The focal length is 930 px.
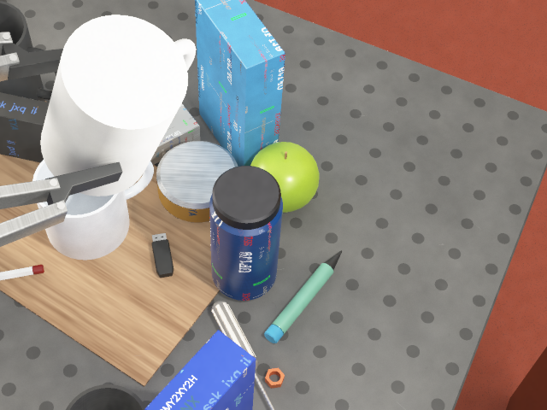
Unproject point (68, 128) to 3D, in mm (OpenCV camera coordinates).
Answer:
(-122, -46, 557)

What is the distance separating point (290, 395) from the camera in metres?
0.870

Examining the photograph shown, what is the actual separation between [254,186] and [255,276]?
4.07 inches

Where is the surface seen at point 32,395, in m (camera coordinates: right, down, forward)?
(-0.222, 0.175, 0.860)

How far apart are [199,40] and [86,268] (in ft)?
0.834

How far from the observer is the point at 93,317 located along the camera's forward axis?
90.1 centimetres

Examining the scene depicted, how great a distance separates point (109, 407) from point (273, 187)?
9.20 inches

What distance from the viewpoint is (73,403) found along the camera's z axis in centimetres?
75.1

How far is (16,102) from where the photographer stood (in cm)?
94.6

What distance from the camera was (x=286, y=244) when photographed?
37.67 inches

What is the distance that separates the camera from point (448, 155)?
3.367 feet

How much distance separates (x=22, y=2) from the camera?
3.678ft

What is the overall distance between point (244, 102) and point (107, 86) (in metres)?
0.358

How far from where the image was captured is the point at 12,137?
96.4 cm
